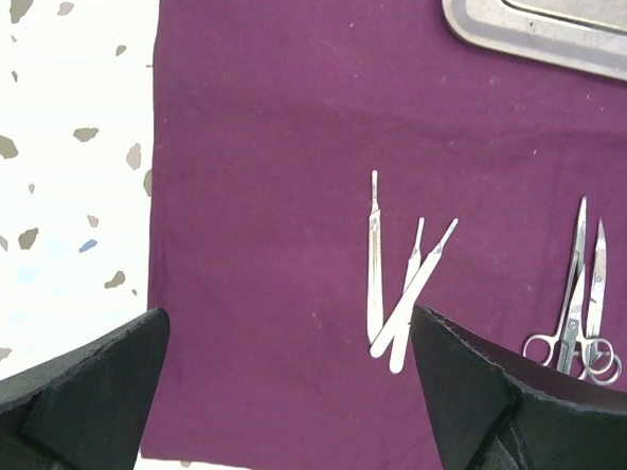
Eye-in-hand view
Please tell me the depth of the surface at column 443, row 167 as seen from the camera.
a. 1060 mm b. 580 mm c. 317 mm d. 173 mm
c.
Range to the surface at column 275, row 457?
a. 180 mm b. 98 mm c. 331 mm
c.
Which of the surface at column 248, row 314 and the surface at column 503, row 416 is at the front, depth-wise?
a. the surface at column 503, row 416 b. the surface at column 248, row 314
a.
So how far away from us is the surface at column 465, row 279 in this picture?
a. 210 mm b. 499 mm c. 769 mm d. 324 mm
d.
Depth to the surface at column 127, row 101, please.
a. 307 mm b. 1381 mm c. 651 mm
a.
Give me the range from the camera to the surface at column 273, row 308.
a. 153 mm b. 322 mm c. 678 mm d. 72 mm
b.
